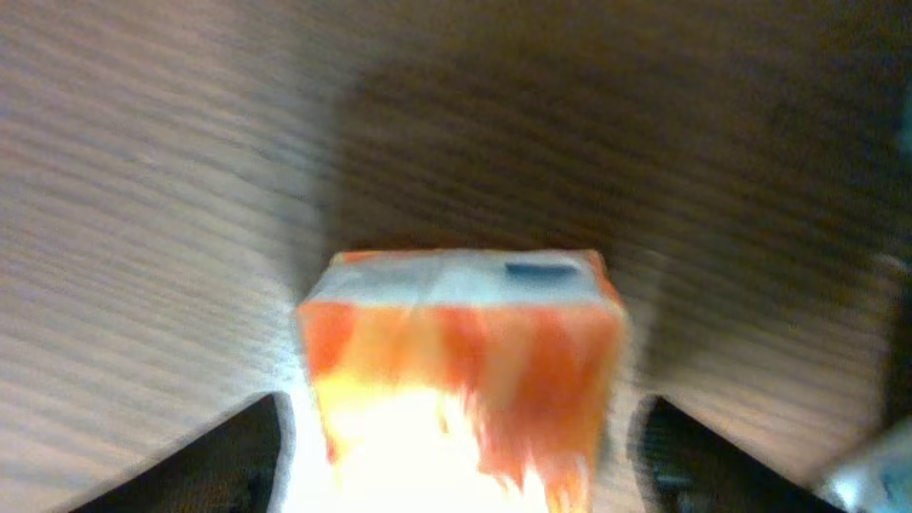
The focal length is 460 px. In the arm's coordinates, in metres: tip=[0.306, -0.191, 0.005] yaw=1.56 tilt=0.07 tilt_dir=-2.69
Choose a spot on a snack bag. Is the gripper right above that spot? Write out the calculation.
Snack bag: at (463, 341)
Spot straight below the gripper: (454, 420)
Error right in the picture ~ 0.002 m
Error up in the picture ~ 0.028 m
Picture right, in the arm's axes = (cos(yaw), sin(yaw)) = (cos(1.56), sin(1.56)) = (0.011, 1.000)
Picture up, in the arm's axes = (-sin(yaw), cos(yaw)) = (-1.000, 0.011)
Move = error right * picture right + error up * picture up = 0.002 * (0.011, 1.000) + 0.028 * (-1.000, 0.011) = (-0.028, 0.002) m
Target = tip + move = (0.306, -0.191) + (-0.028, 0.002) = (0.278, -0.189) m
Length of the move = sqrt((-0.028)**2 + 0.002**2) = 0.028 m
Lined up (within 0.02 m)? 0.028 >= 0.02, so no
